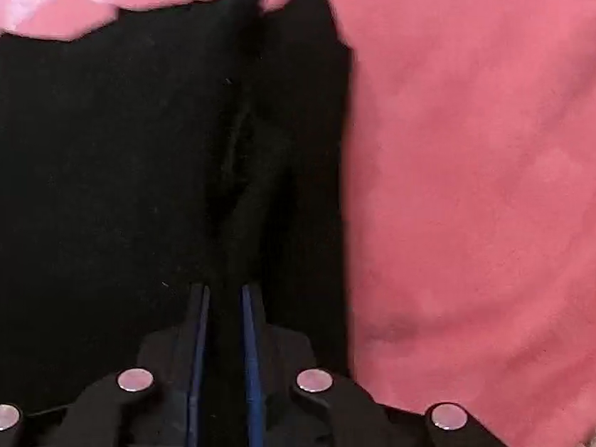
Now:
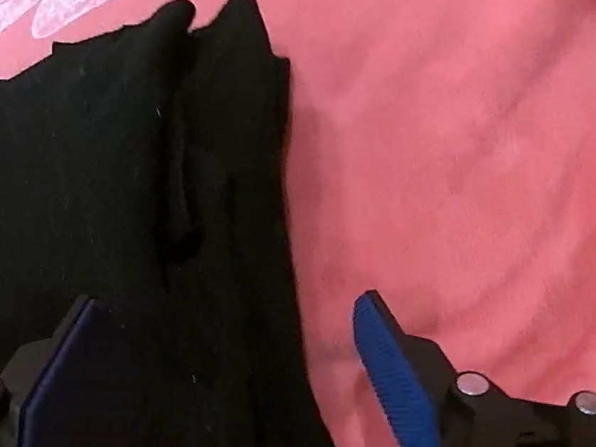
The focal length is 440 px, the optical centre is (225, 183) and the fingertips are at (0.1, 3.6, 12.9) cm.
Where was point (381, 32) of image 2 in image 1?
[438, 33]
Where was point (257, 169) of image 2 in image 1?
[319, 154]
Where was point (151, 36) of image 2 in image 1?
[224, 13]
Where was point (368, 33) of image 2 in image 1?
[427, 32]
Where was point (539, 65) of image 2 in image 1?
[583, 82]
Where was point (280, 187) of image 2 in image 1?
[337, 175]
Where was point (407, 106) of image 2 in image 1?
[458, 107]
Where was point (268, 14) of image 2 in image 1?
[336, 3]
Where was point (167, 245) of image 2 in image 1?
[232, 217]
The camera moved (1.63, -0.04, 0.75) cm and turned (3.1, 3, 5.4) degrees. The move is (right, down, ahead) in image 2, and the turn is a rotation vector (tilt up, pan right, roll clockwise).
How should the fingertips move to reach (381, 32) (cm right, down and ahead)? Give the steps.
Same point in image 1: (438, 33)
Lens distortion: too large to triangulate
Depth ≈ 22.1 cm
Right of the camera ≈ 8.6 cm
Down from the camera ≈ -8.3 cm
Offset = (right, down, depth) - fingertips = (8.6, -8.3, 22.1) - (0.1, 3.6, 12.9) = (8.5, -11.9, 9.2) cm
Between the fingers? no
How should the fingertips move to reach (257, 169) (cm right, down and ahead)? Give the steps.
Same point in image 1: (319, 154)
Lens distortion: small
Corrected for the turn = (319, 154) rotated by (-3.1, -3, -5.4) degrees = (293, 170)
Parallax in x = 293 - 257 = 36 px
Pixels from centre = 293 - 225 = 68 px
Depth = (focal length × move right - pixels from centre × move ahead) / parallax = (440 × 1.63 - 68 × 0.75) / 36 = (717.2 - 51) / 36 = 666.2 / 36 = 18.5 cm
Right of the camera = (x - centre x) × depth / focal length = (257 - 225) × 18.5 / 440 = 1.3 cm
Down from the camera = (y - centre y) × depth / focal length = (169 - 183) × 18.5 / 440 = -0.6 cm
Offset = (right, down, depth) - fingertips = (1.3, -0.6, 18.5) - (0.1, 3.6, 12.9) = (1.2, -4.2, 5.6) cm
Between the fingers? no
